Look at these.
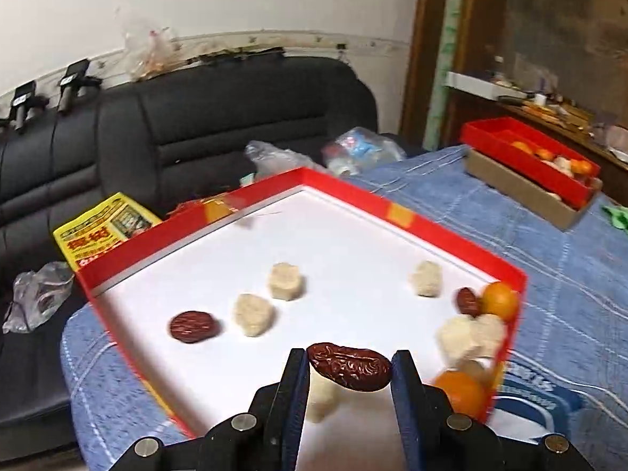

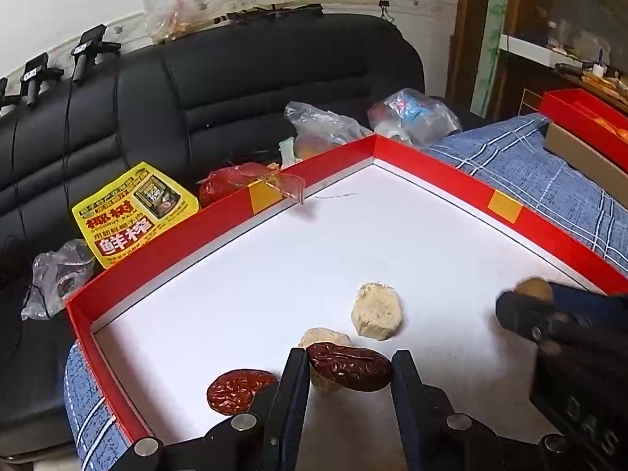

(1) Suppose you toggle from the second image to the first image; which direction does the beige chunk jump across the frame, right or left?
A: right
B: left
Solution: B
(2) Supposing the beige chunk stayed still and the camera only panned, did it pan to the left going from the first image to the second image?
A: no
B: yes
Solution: B
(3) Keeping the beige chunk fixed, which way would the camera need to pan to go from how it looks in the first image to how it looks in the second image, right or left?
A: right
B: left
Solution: B
